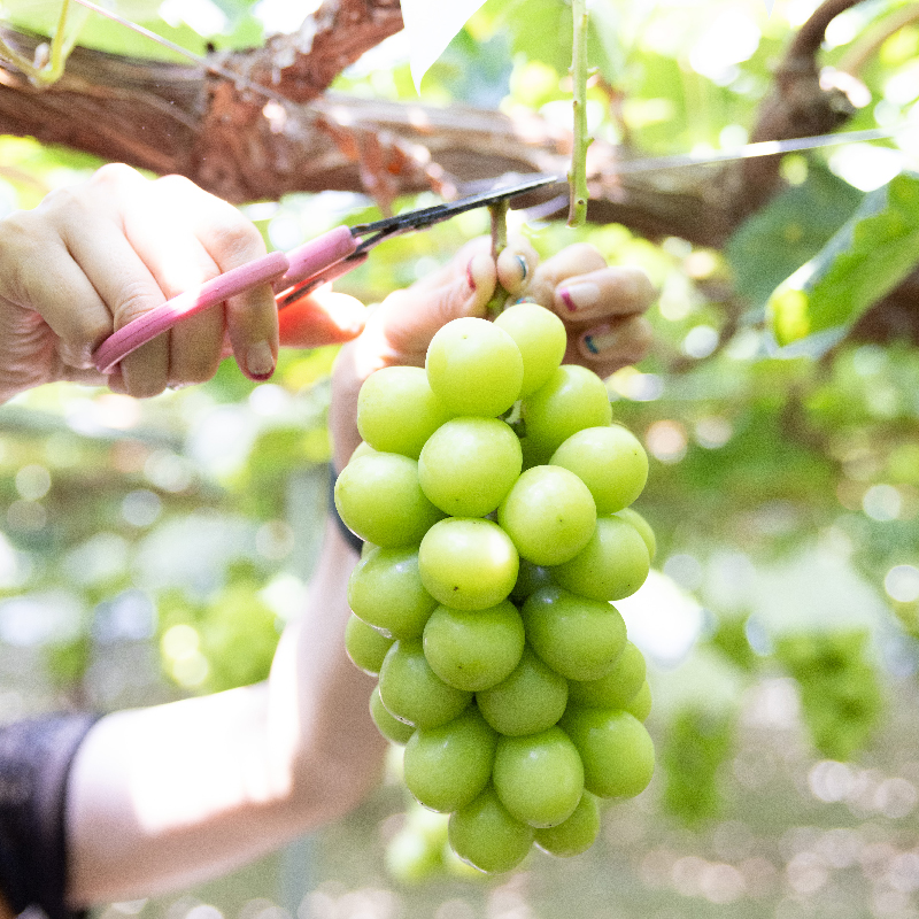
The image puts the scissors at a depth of thirty-nine centimetres.
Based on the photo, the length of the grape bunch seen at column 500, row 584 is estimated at seventeen centimetres.
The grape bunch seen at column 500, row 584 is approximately nine centimetres in width.
